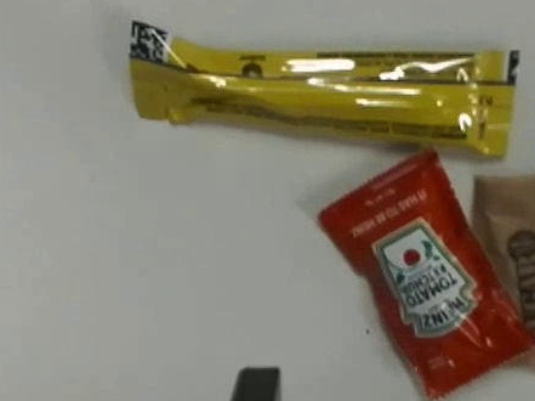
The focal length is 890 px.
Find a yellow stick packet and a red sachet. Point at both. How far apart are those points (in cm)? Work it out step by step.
Yellow stick packet: pixel (430, 99), depth ≈ 24.6 cm
Red sachet: pixel (397, 226), depth ≈ 25.8 cm
Difference across the image ≈ 3.6 cm
Depth difference = 25.8 - 24.6 = 1.2 cm
Total distance = √(difference across the image² + depth difference²) = √(3.6² + 1.2²) = 3.8 cm
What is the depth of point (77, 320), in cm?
28.3
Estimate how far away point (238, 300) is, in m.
0.278
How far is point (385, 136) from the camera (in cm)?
25.2
